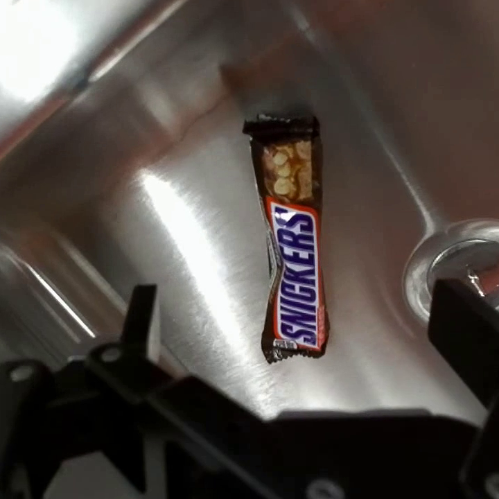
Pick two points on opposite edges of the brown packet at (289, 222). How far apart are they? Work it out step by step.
Actual size ≈ 12.2 cm
Edges: (280, 116), (301, 355)
Apparent size = √((301 - 280)² + (355 - 116)²) = 240 px
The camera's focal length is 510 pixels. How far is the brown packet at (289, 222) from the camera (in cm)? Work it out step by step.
Depth = focal length × actual size / apparent size = 510 × 12.2 / 240 = 25.9 cm
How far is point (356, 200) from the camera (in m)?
0.254
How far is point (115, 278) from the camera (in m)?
0.279
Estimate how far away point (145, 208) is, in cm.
26.8
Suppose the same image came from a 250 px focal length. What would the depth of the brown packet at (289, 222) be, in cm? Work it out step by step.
Depth = focal length × actual size / apparent size = 250 × 12.2 / 240 = 12.7 cm
